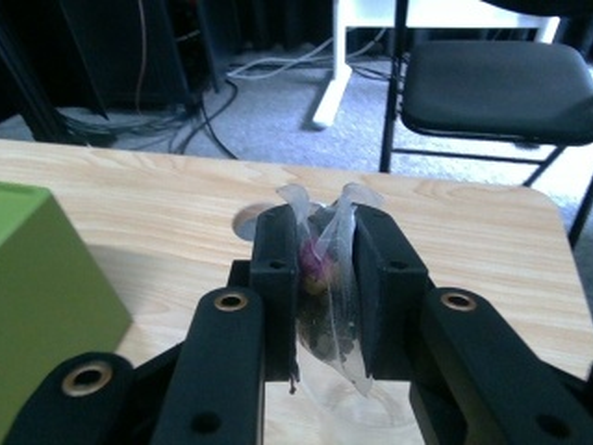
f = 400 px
Operator: Compute the norm of the vector from the point at <273, 97> to the point at <188, 373>. Use centimetres. Roughly is fine. Say it as you would aloud.
Robot: one hundred eighty centimetres
Operator: If you stretched a string from the point at <239, 175> straight to the point at <71, 152>, how long would it be, in centimetres? Roughly is fine. Say it as you would aloud.
Robot: twenty-two centimetres
Operator: which one closer to camera, the point at <239, 175> or the point at <188, 373>?
Robot: the point at <188, 373>
